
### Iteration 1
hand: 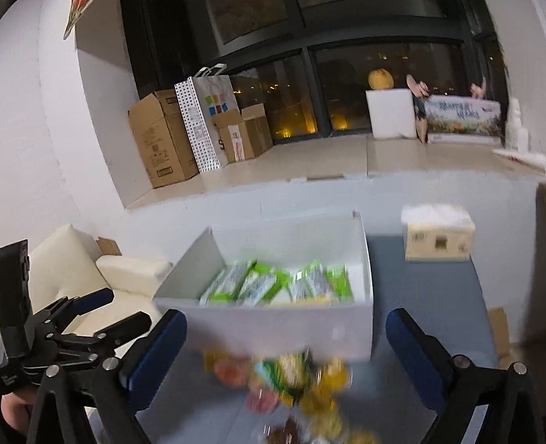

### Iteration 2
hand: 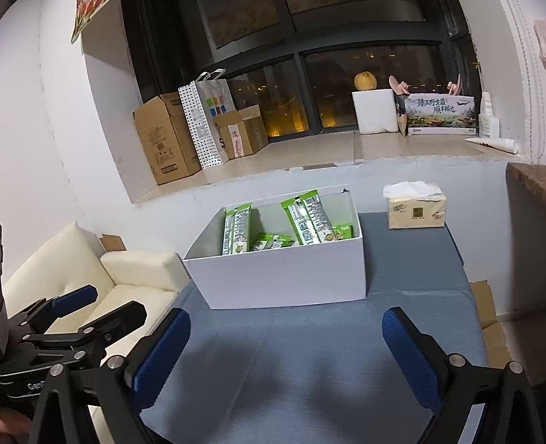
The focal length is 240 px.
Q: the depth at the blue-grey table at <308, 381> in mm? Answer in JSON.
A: {"value_mm": 256}
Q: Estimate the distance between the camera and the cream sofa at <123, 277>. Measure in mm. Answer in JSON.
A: {"value_mm": 1103}
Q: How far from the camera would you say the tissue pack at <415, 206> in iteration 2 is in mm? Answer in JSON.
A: {"value_mm": 445}
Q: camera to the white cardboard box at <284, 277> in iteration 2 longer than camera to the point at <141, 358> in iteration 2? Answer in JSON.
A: {"value": true}
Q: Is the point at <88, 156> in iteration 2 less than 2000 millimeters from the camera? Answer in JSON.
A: {"value": true}
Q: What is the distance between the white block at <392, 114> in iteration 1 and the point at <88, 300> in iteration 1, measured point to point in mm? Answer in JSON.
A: {"value_mm": 917}
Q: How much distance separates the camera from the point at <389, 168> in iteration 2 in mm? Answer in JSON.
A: {"value_mm": 563}
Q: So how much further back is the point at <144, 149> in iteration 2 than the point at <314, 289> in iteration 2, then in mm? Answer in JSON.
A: {"value_mm": 641}
